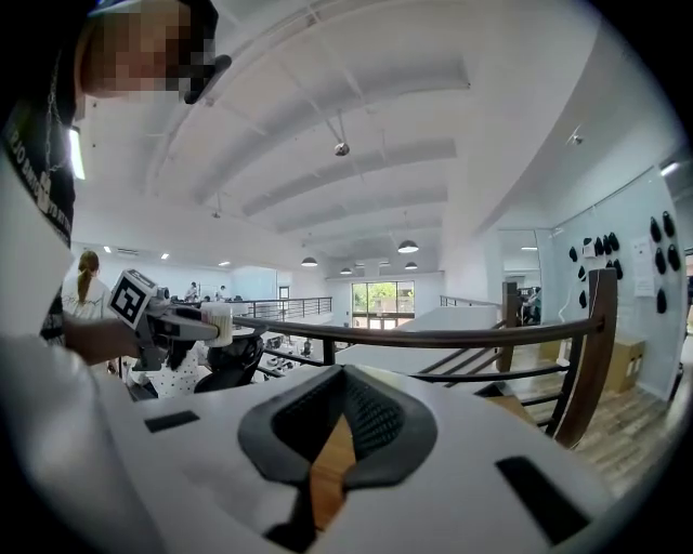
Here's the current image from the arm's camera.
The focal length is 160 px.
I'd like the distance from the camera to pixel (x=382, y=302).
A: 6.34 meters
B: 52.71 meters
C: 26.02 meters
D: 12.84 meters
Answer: A: 6.34 meters
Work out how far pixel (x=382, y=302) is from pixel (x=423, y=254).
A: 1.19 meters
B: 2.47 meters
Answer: B: 2.47 meters
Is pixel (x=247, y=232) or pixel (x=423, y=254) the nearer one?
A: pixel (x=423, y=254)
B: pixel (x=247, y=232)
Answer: B: pixel (x=247, y=232)
